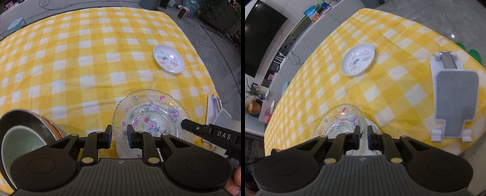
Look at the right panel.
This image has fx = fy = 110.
**Question:** Work out how far the white plate at pixel [358, 59] is from the camera's viewpoint.
[A] 52.5 cm
[B] 13.6 cm
[C] 26.8 cm
**Answer:** C

**Question:** How far back from the lens is point [284, 88]?
[A] 73.8 cm
[B] 240.8 cm
[C] 40.9 cm
[D] 133.3 cm
**Answer:** D

**Question:** depth check: point [352, 34] beyond point [347, 71]?
[A] No
[B] Yes
**Answer:** B

**Question:** Which sits further from the lens, point [296, 49] or point [389, 48]?
[A] point [389, 48]
[B] point [296, 49]
**Answer:** B

